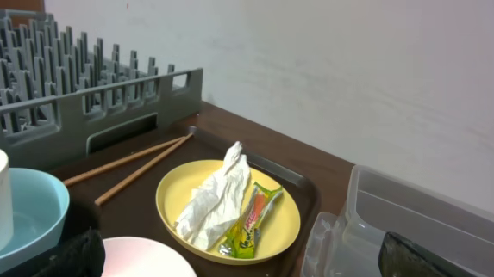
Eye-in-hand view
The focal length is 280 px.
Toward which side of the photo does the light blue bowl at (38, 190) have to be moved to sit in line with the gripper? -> right
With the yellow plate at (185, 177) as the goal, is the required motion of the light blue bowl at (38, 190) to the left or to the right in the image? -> right
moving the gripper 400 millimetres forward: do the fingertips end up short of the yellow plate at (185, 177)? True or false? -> False
